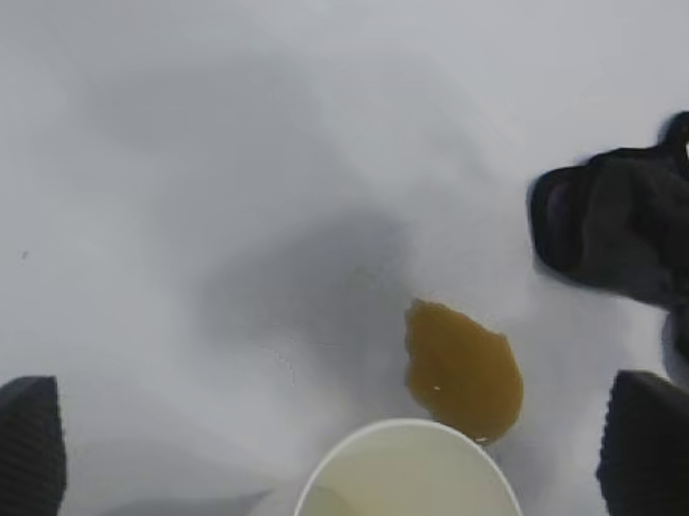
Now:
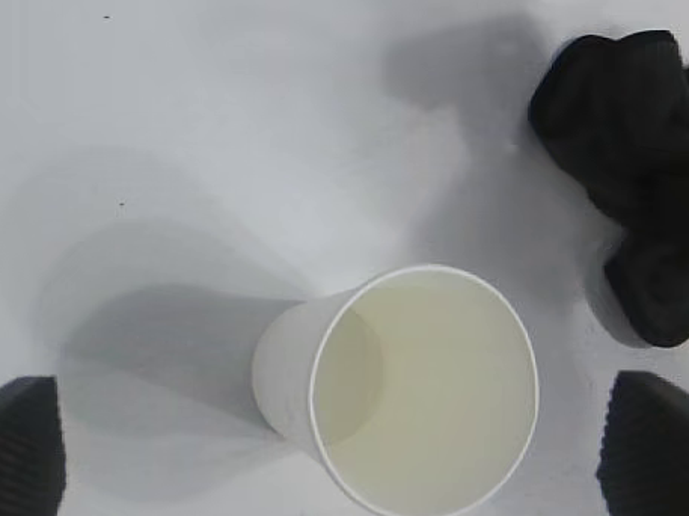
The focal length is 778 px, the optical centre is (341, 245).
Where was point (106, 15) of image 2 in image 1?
[30, 251]
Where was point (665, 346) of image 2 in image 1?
hidden
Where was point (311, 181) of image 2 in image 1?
[258, 366]
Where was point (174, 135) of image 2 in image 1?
[113, 349]
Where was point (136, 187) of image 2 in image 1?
[82, 410]
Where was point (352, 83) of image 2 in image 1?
[280, 265]
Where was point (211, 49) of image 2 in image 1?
[138, 260]
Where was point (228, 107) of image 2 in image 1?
[163, 312]
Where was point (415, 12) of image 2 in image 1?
[326, 190]
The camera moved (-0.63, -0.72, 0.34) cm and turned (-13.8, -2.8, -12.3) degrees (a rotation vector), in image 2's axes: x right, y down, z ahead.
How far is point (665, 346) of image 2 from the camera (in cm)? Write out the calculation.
Match in image 1: hidden, so can't triangulate
Estimated depth ≈ 34.0 cm
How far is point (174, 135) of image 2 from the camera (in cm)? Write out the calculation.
Match in image 1: (113, 349)
Lens distortion: small
Corrected for the turn = (113, 349) rotated by (13.8, 2.8, 12.3) degrees = (156, 115)
Disparity in y = 115 − 135 = -20 px
Pixels from centre = 115 − 245 = -130 px
Depth = (focal length × move down − pixels from centre × move ahead) / disparity = (778 × (-0.72) − (-130) × 0.34) / (-20) = (-560.16 − (-44.2)) / (-20) = -515.96 / (-20) = 25.8 cm
